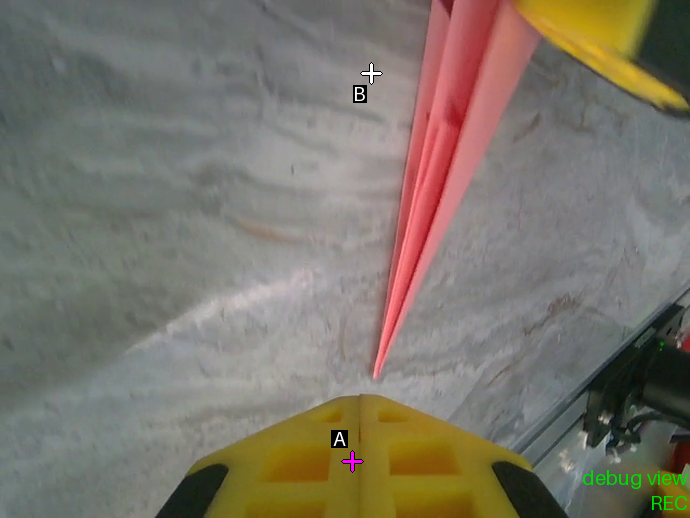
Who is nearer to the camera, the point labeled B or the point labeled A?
point labeled A
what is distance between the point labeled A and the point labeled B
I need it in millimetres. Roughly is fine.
110
